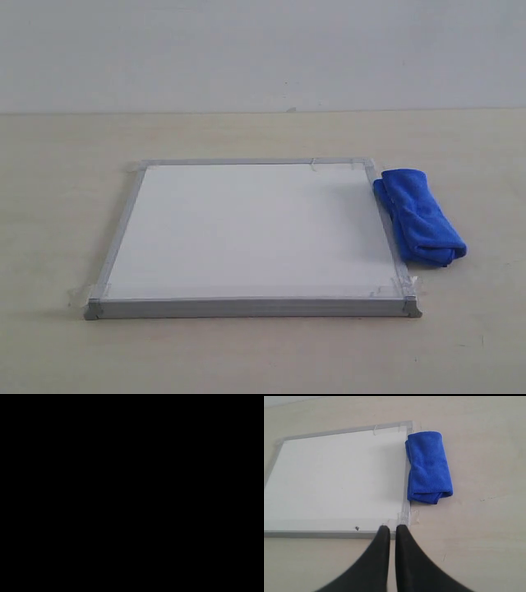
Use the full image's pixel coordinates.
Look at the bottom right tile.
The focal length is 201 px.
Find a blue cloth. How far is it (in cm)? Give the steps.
Location: (428, 466)
Opposite edges: (410, 468), (448, 466)
Span in the image = sqrt((448 - 410)^2 + (468 - 466)^2) = 38 px
Physical span: about 7.9 cm
Distance from the camera = focal length * physical span / span in the image = 201 * 7.9 / 38 = 41.8 cm
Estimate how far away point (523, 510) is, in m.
0.356
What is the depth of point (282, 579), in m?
0.409
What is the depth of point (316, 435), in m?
0.604
